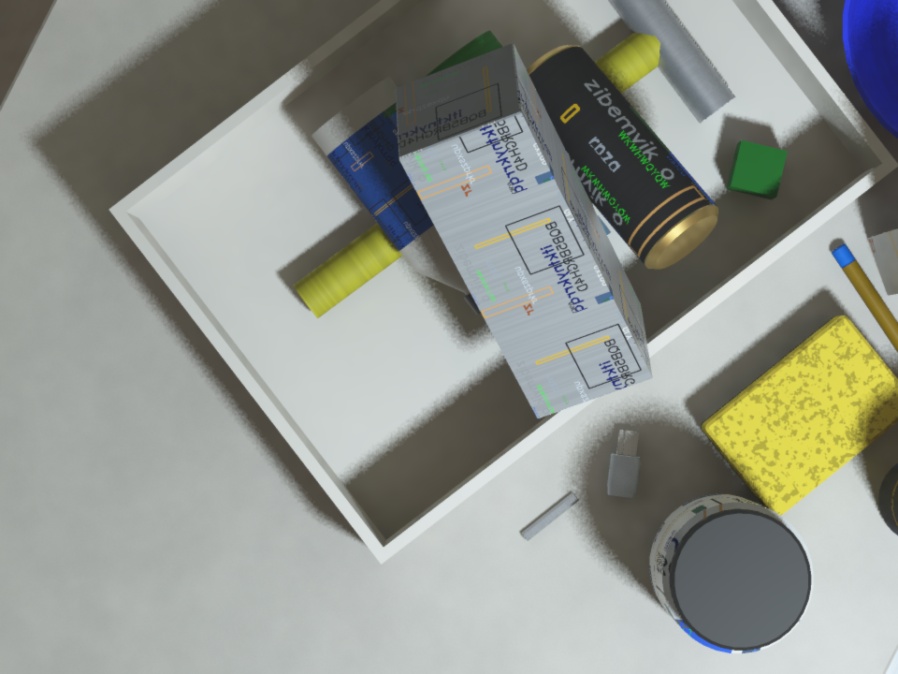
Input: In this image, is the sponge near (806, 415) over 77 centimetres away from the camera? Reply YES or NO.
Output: YES.
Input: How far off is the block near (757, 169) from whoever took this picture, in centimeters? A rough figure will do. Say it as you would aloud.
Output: One hundred seventy-one centimetres.
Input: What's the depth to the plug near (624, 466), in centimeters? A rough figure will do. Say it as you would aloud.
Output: One hundred seventy-two centimetres.
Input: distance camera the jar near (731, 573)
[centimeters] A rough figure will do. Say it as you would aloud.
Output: One hundred sixty centimetres.
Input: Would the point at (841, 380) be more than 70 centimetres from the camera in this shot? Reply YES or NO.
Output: YES.
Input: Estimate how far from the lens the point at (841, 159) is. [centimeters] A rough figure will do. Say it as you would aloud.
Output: One hundred seventy-three centimetres.
